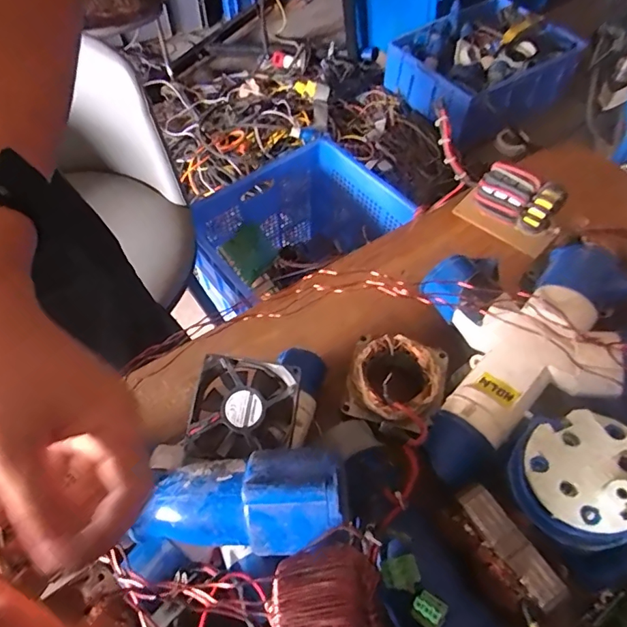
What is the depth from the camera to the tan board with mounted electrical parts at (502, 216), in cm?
52.9
